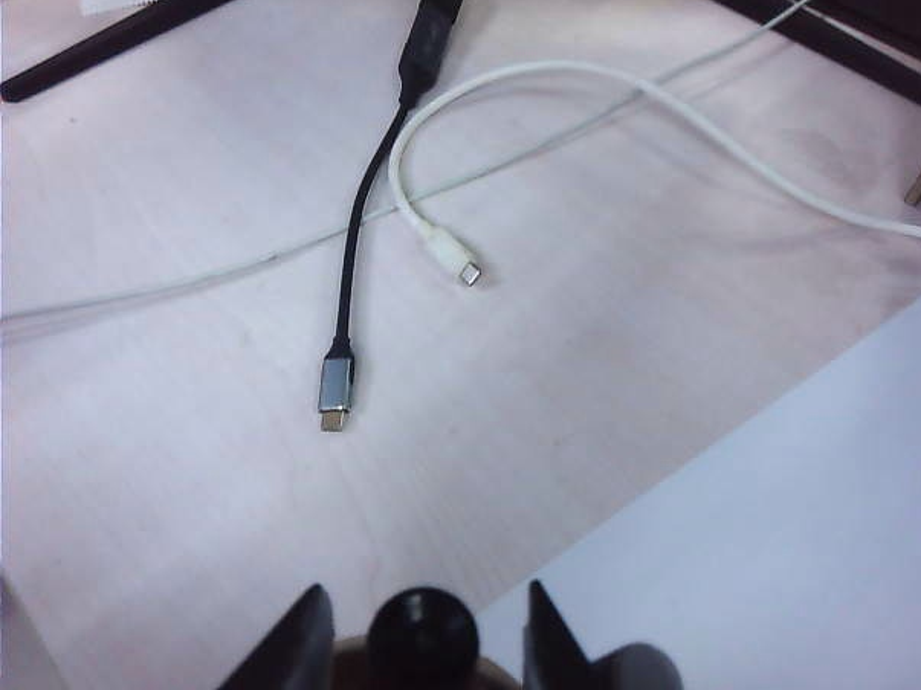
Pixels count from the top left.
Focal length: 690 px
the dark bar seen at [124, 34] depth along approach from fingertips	33.8cm
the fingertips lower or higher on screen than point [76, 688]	higher
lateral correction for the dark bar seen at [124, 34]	left
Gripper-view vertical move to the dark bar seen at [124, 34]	up
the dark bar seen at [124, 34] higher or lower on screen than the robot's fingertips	higher
